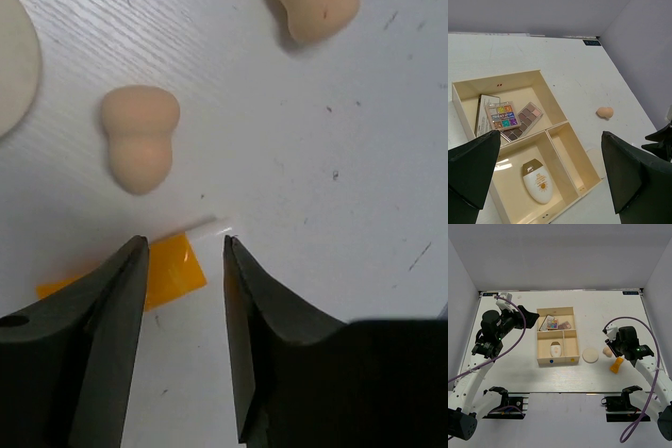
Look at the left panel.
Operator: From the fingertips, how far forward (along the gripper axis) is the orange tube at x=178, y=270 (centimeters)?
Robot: About 3.4 cm, forward only.
